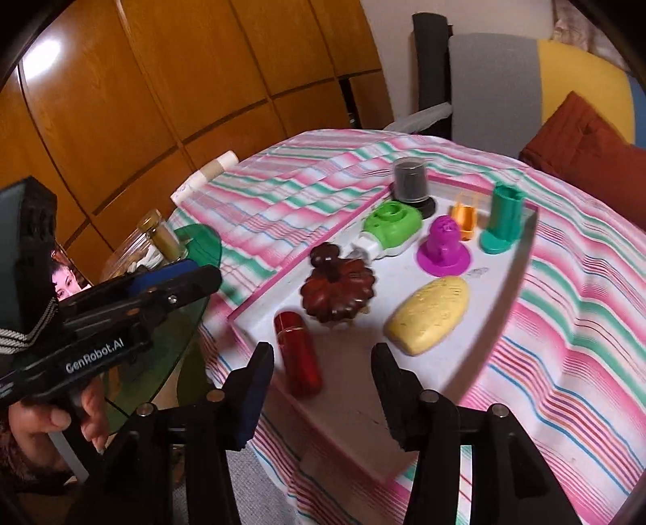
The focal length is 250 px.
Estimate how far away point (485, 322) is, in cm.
16.3
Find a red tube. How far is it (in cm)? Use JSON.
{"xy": [299, 353], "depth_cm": 17.6}
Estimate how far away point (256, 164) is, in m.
0.632
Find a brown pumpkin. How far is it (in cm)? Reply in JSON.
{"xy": [337, 289], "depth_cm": 18.9}
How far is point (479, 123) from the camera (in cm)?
65.1
